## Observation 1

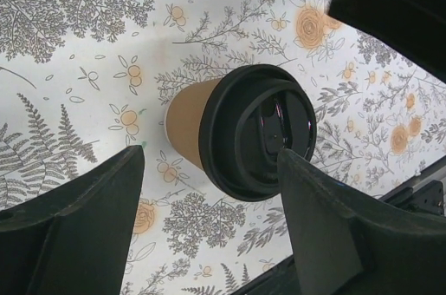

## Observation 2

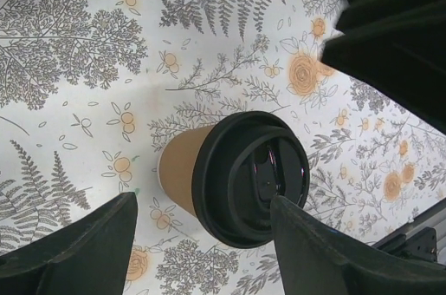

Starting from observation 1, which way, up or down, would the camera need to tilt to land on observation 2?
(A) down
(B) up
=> (B) up
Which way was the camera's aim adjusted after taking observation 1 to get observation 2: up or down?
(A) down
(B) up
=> (B) up
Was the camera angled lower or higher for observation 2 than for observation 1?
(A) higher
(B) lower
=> (A) higher
